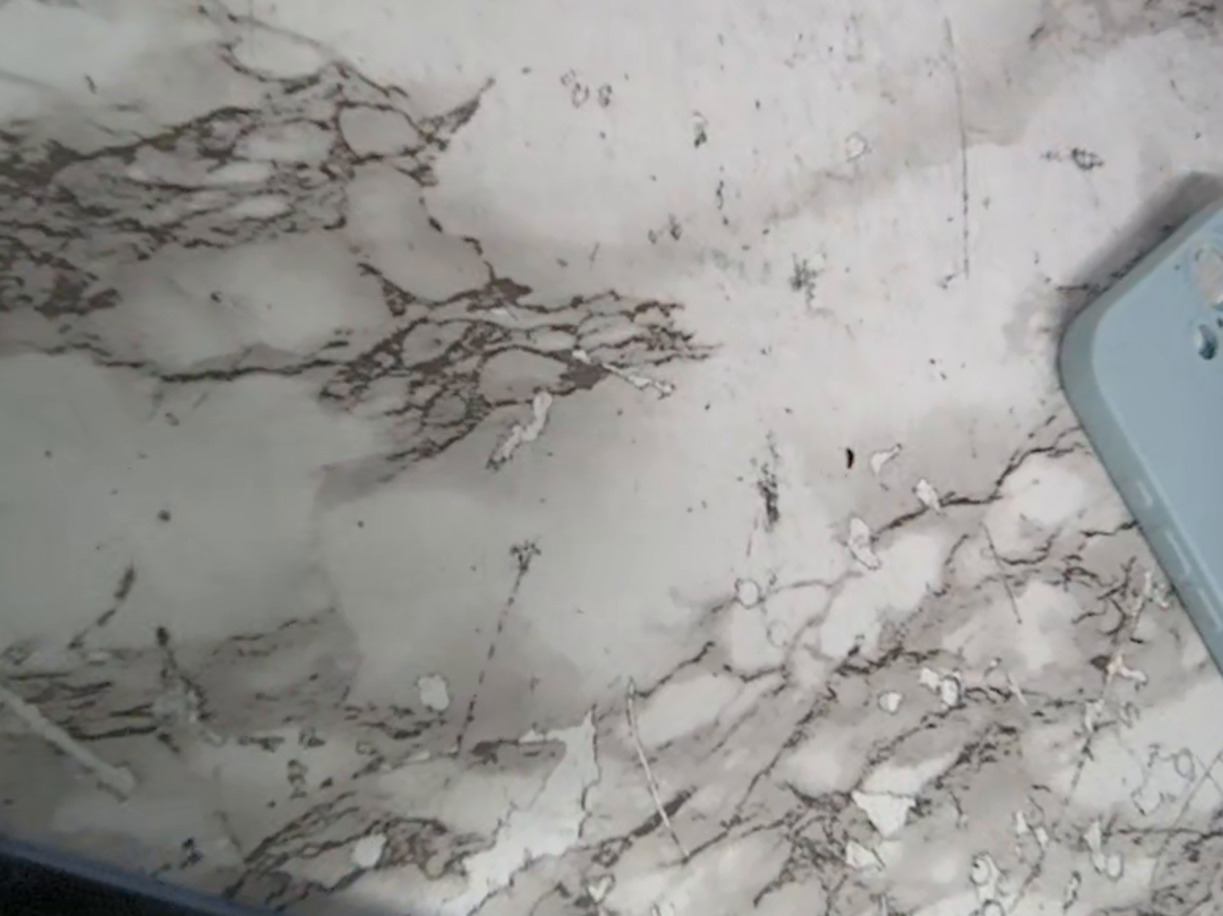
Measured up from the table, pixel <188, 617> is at 0.000m.
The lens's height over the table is 0.166m.
